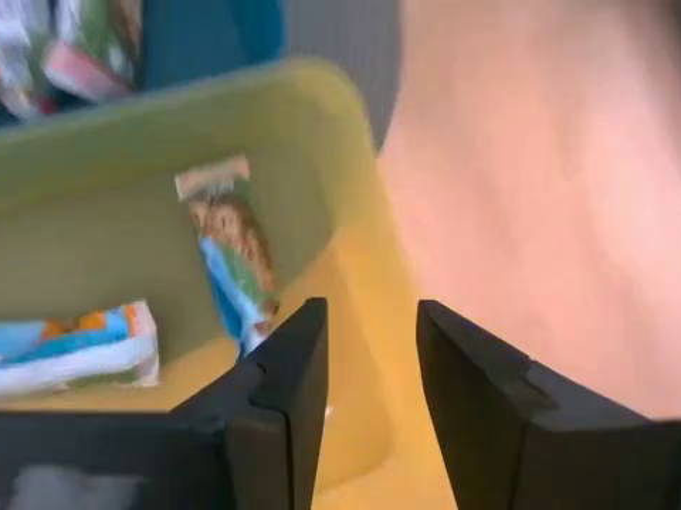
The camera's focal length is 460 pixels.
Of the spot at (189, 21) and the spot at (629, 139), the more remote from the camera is the spot at (629, 139).
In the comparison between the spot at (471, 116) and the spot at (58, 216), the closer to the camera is the spot at (58, 216).
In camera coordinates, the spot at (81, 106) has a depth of 19.4 cm.
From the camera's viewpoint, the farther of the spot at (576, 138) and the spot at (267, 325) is the spot at (576, 138).
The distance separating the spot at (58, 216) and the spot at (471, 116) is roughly 21.6 cm.
